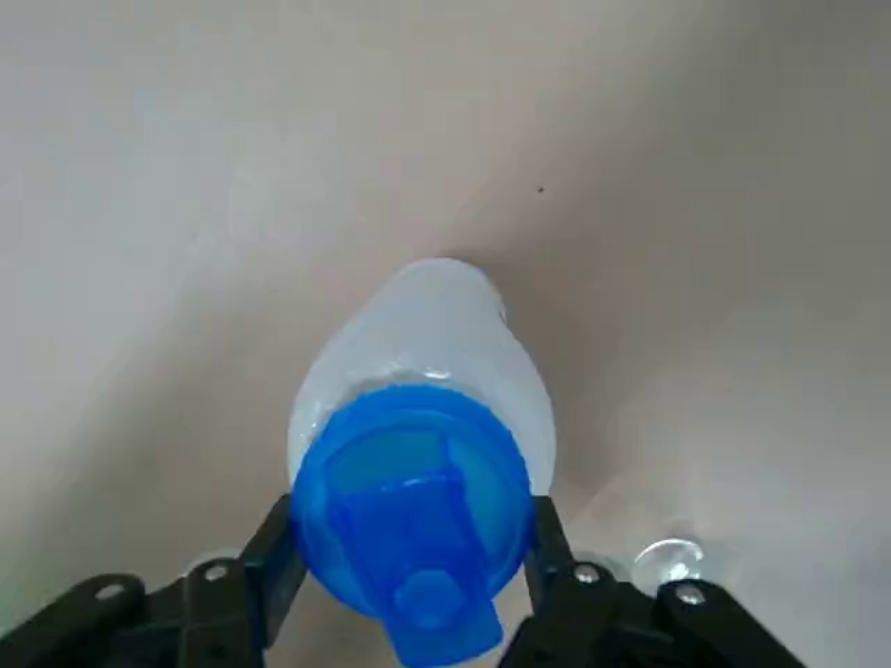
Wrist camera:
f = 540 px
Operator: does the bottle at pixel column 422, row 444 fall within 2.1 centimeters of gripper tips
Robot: no
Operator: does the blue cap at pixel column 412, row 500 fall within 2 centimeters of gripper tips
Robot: no
